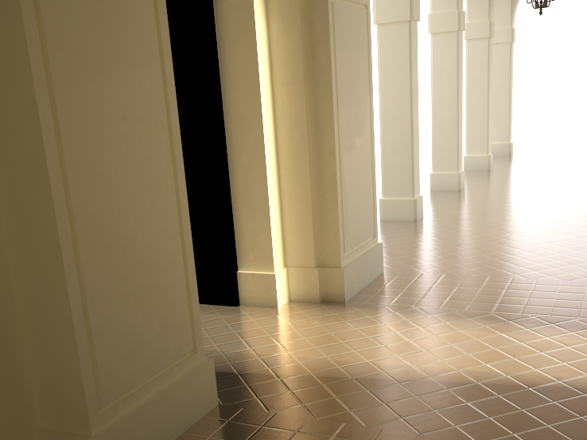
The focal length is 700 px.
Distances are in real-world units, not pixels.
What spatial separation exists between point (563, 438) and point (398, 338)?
2.42 m

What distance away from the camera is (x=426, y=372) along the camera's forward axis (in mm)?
6147

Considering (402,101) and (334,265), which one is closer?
(334,265)

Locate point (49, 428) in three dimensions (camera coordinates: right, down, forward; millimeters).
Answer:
(-1655, 1408, 4585)

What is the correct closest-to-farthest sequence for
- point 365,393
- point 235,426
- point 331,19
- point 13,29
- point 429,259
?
point 13,29
point 235,426
point 365,393
point 331,19
point 429,259

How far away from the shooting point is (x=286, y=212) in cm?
849

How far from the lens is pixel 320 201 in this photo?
8.38 meters

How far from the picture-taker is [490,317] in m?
7.52

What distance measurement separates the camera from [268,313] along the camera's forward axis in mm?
8192

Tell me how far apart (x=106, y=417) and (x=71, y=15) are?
2.55m

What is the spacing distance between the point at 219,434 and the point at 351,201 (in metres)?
4.15

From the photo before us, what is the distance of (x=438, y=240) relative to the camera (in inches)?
453

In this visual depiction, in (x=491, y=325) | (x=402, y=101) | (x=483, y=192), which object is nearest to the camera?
(x=491, y=325)

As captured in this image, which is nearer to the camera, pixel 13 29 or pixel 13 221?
pixel 13 29

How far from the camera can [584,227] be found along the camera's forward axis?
1178cm

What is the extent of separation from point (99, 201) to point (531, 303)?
17.5ft

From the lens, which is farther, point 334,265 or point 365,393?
point 334,265

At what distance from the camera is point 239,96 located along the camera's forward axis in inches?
320

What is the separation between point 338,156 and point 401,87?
206 inches

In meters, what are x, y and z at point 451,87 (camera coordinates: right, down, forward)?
(3.61, -2.99, 16.42)

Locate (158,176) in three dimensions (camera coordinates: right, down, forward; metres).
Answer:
(-0.98, -0.31, 5.11)

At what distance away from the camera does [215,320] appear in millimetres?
8084

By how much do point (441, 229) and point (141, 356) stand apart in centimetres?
839
